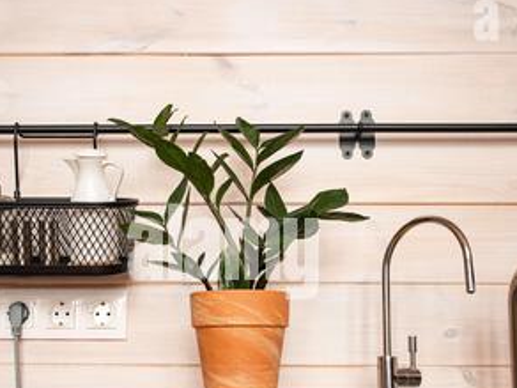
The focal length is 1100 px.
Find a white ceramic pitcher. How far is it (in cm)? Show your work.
Location: (92, 176)
Edge pixels: (80, 151), (107, 201)
Apparent size = sqrt((107 - 80)**2 + (201 - 151)**2) = 57 px
Real size ~ 9.0 cm
Distance = focal length * real size / apparent size = 1100 * 9.0 / 57 = 173.7 cm
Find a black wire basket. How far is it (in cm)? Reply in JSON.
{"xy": [41, 236], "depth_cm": 176.3}
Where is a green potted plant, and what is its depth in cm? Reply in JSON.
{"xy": [239, 257], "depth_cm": 168.1}
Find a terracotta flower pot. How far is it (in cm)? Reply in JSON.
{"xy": [239, 344], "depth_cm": 165.2}
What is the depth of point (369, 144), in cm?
190.2
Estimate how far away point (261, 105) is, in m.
1.92
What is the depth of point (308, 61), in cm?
193.0
